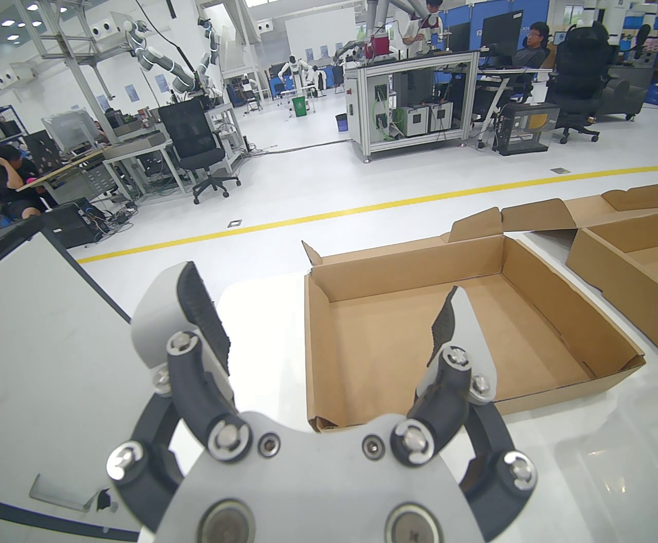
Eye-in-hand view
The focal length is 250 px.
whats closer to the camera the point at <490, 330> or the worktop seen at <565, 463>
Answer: The worktop seen at <565, 463>.
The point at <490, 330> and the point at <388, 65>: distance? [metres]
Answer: 2.972 metres.
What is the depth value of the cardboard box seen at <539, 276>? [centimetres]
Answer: 31.9 centimetres.
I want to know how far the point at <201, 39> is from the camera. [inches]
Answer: 133.6 inches.
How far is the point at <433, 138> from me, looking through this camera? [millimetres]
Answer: 2801 millimetres.
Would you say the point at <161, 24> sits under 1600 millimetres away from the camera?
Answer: No.
